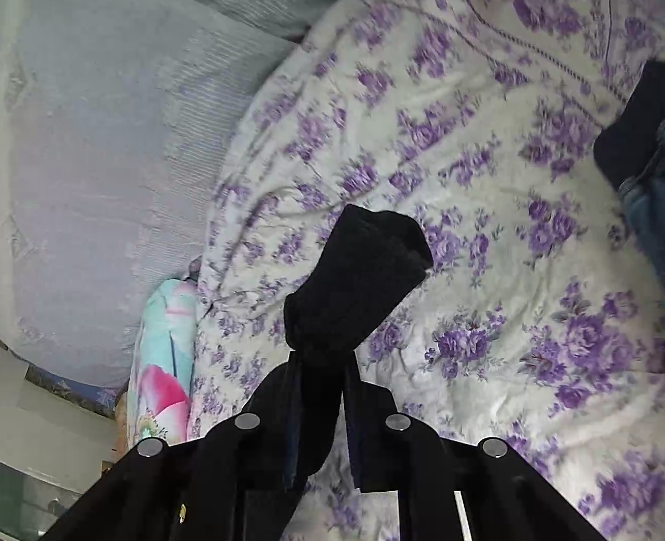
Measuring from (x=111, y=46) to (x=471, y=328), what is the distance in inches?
21.82

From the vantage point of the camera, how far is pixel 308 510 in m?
0.243

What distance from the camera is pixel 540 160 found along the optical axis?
0.648 feet

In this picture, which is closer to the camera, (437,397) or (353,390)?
(353,390)

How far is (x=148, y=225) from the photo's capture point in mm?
598

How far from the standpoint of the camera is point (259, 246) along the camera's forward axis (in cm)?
47.1

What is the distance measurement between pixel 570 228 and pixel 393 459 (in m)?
0.189

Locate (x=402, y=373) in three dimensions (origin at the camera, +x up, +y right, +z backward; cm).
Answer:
(-8.0, 5.5, -23.7)

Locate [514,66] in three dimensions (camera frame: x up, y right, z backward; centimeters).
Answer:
(19.3, 17.2, -21.8)

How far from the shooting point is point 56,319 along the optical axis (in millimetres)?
743

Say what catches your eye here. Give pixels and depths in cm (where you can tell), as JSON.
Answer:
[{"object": "black pants", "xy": [357, 280]}, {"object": "bed cover", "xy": [501, 289], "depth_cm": 19.9}]

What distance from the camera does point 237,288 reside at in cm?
52.2

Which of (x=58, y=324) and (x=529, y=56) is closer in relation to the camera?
(x=529, y=56)

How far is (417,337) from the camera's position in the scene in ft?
0.788

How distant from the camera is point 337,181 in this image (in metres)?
0.352

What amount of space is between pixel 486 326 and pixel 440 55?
231mm

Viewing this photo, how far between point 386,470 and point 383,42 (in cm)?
34.6

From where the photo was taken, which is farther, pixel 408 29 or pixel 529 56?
pixel 408 29
